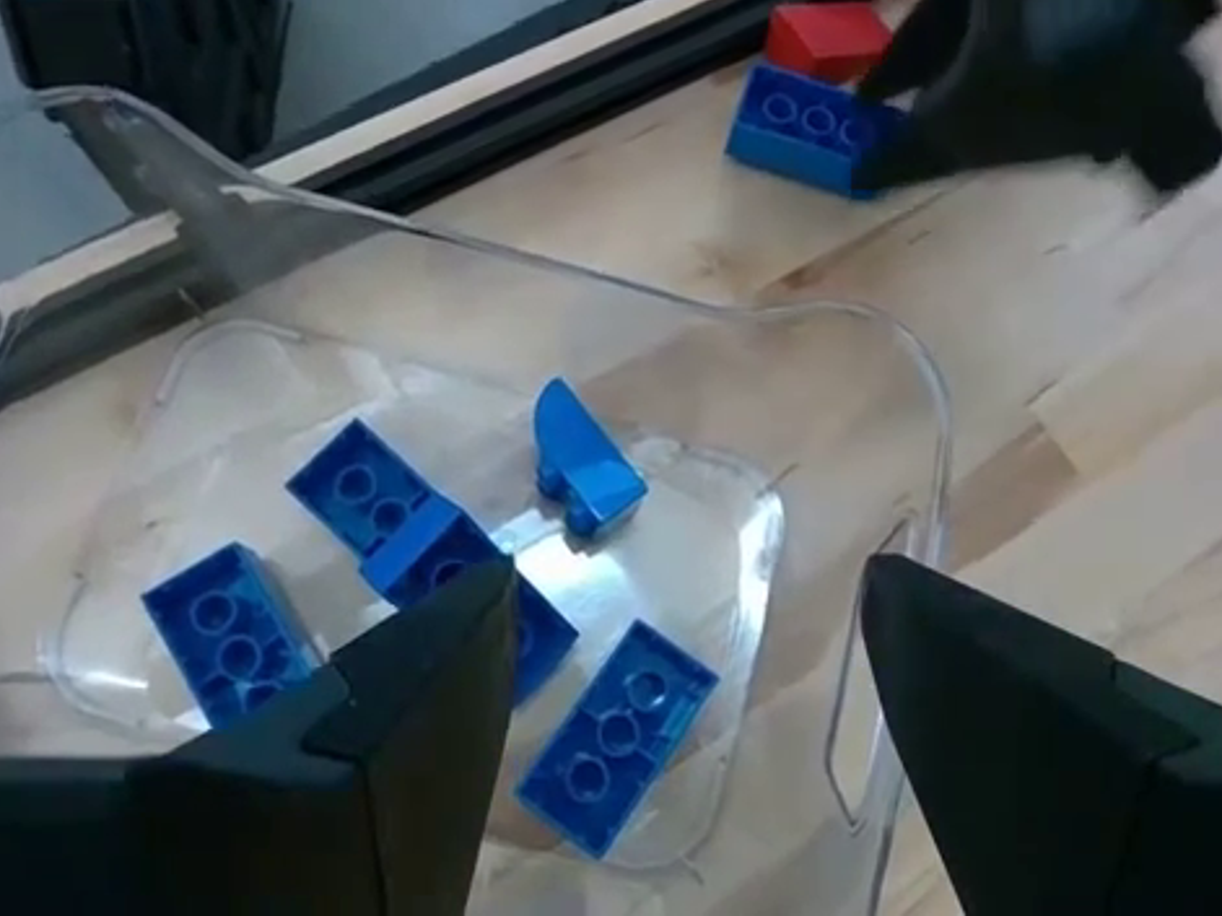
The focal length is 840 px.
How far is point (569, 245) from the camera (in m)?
0.328
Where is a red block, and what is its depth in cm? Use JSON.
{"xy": [828, 37], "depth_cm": 34.5}
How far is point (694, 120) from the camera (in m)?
0.350
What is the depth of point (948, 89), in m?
0.242
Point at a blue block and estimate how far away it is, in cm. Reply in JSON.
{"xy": [611, 748], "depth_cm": 25.0}
